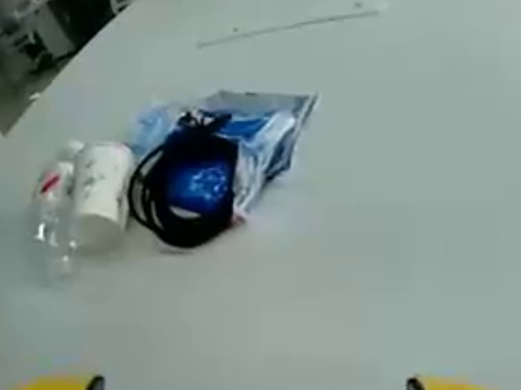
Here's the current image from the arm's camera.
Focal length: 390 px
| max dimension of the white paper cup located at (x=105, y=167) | 101 millimetres |
